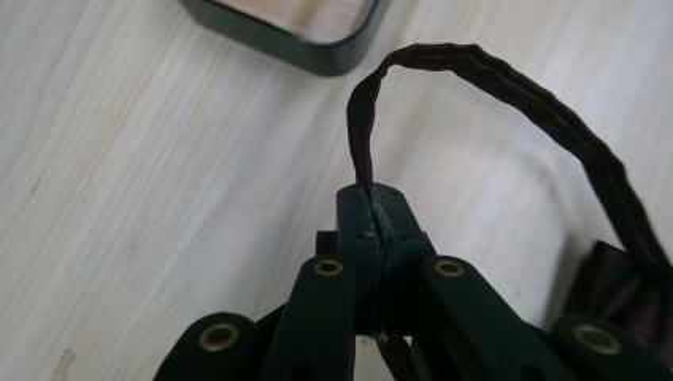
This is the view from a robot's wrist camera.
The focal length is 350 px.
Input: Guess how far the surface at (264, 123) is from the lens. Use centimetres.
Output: Around 16.3 centimetres.
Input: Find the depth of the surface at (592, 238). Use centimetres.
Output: Around 15.2 centimetres.
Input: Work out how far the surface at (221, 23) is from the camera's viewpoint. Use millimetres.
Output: Around 155 millimetres.
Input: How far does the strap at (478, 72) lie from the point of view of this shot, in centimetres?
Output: Around 15.3 centimetres.
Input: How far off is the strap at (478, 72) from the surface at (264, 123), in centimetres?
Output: Around 10.0 centimetres.
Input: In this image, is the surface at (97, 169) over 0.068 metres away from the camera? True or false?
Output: True.
